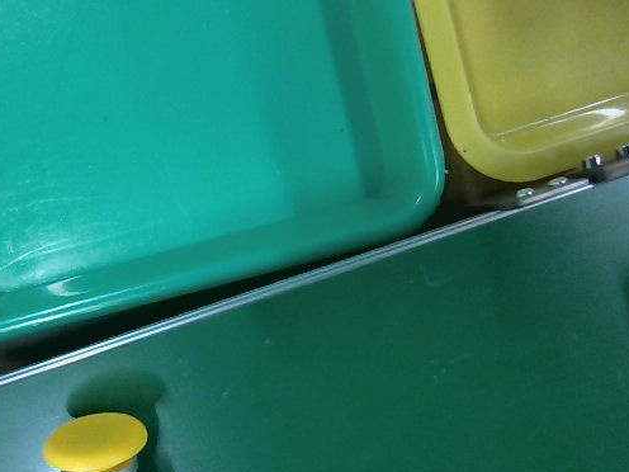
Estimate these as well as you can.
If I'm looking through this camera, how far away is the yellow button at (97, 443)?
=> around 23 centimetres
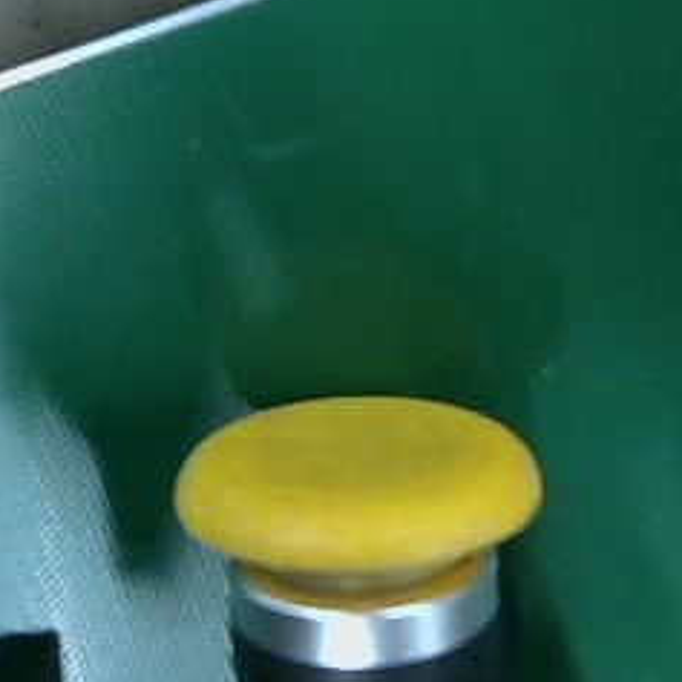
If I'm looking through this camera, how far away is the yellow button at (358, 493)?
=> around 14 centimetres
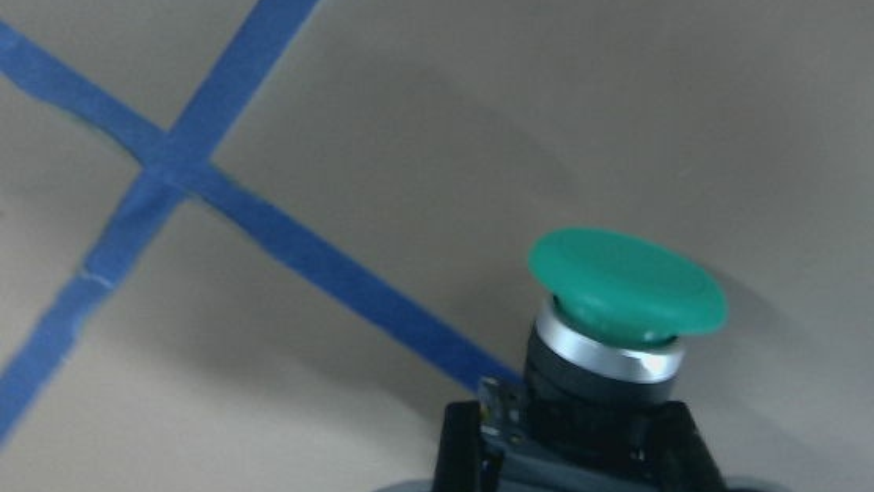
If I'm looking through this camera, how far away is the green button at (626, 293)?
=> around 14 centimetres
